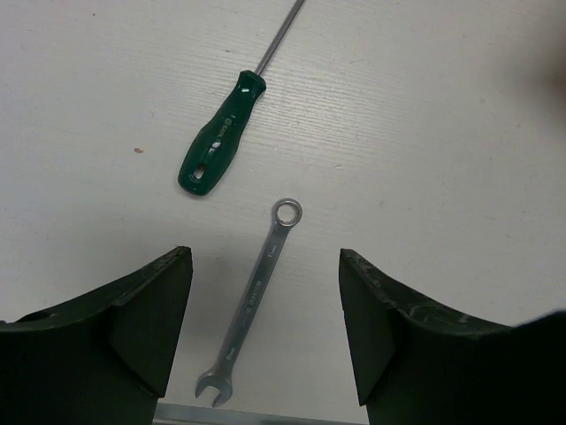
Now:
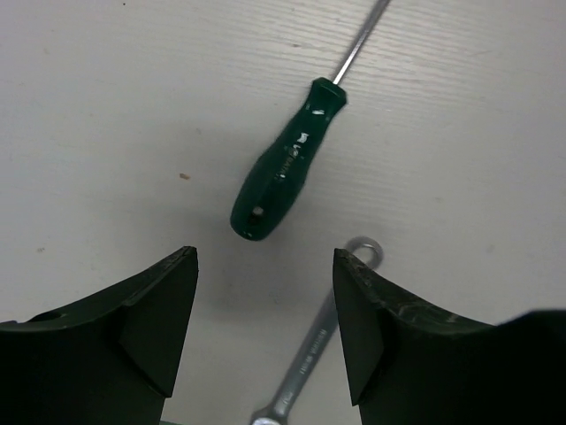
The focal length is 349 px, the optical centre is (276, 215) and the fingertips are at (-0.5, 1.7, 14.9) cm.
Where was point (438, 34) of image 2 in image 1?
[326, 47]
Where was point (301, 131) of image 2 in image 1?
[233, 107]
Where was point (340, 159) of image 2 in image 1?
[265, 136]
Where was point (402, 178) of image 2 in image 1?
[312, 150]
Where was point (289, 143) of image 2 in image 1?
[225, 115]
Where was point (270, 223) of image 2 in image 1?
[211, 180]
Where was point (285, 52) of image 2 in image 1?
[219, 55]
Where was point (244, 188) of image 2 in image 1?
[190, 151]
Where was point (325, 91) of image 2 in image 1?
[250, 78]
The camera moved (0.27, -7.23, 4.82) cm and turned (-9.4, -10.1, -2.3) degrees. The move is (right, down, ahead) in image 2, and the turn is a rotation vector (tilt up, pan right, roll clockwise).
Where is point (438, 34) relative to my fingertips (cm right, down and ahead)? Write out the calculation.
Match in image 1: (326, 47)
Lens distortion: small
Corrected for the turn = (326, 47) rotated by (9.4, 10.1, 2.3) degrees = (409, -37)
Disparity in y = -37 - 34 = -71 px
Pixels from centre = -37 - 215 = -252 px
Depth = (focal length * move down - pixels from centre * move ahead) / disparity = (349 * (-7.23) - (-252) * 4.82) / (-71) = (-2523.27 - (-1214.64)) / (-71) = -1308.63 / (-71) = 18.4 cm
Right of the camera ~ 8.7 cm
Down from the camera ~ -9.7 cm
Offset = (right, down, depth) - fingertips = (8.7, -9.7, 18.4) - (-0.5, 1.7, 14.9) = (9.2, -11.4, 3.5) cm
Is that point where the fingertips would close? no
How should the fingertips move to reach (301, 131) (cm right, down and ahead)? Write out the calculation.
Match in image 1: (233, 107)
Lens distortion: small
Corrected for the turn = (233, 107) rotated by (9.4, 10.1, 2.3) degrees = (300, 40)
Disparity in y = 40 - 131 = -91 px
Pixels from centre = 40 - 215 = -175 px
Depth = (focal length * move down - pixels from centre * move ahead) / disparity = (349 * (-7.23) - (-175) * 4.82) / (-91) = (-2523.27 - (-843.5)) / (-91) = -1679.77 / (-91) = 18.5 cm
Right of the camera = (x - centre x) * depth / focal length = (301 - 276) * 18.5 / 349 = 1.3 cm
Down from the camera = (y - centre y) * depth / focal length = (131 - 215) * 18.5 / 349 = -4.5 cm
Offset = (right, down, depth) - fingertips = (1.3, -4.5, 18.5) - (-0.5, 1.7, 14.9) = (1.8, -6.2, 3.6) cm
Is that point where the fingertips would close? no
